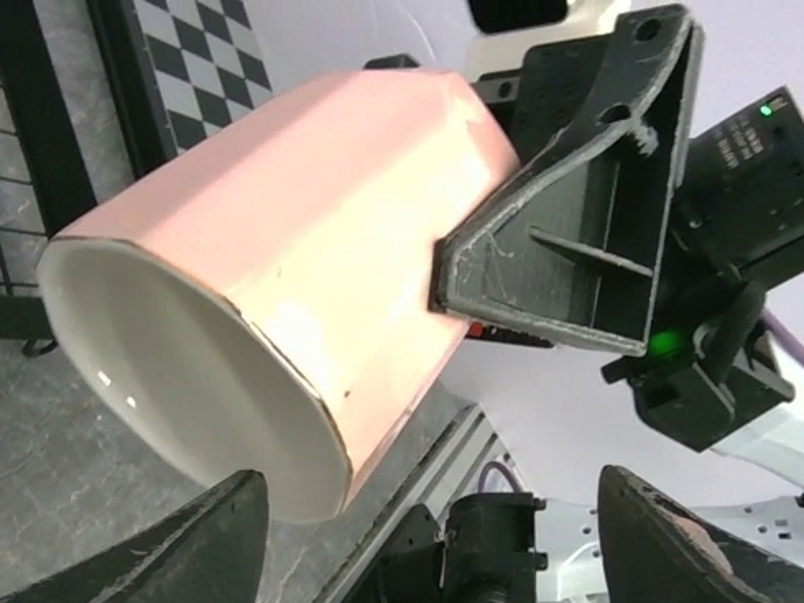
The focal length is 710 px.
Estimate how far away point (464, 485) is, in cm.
76.2
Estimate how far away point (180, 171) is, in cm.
14.2
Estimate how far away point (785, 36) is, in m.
0.601
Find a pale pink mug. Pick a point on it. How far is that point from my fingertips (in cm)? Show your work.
Where the fingertips would meet: pixel (429, 485), depth ≈ 14.9 cm
Pale pink mug: pixel (211, 275), depth ≈ 12.4 cm
Forward = object depth − fingertip depth = 12.4 − 14.9 = -2.5 cm
Right of the fingertips ≈ -3.8 cm
Down from the fingertips ≈ -4.0 cm
Straight-line distance = √(forward² + right² + down²) = √((-2.5)² + (-3.8)² + (-4.0)²) = 6.1 cm
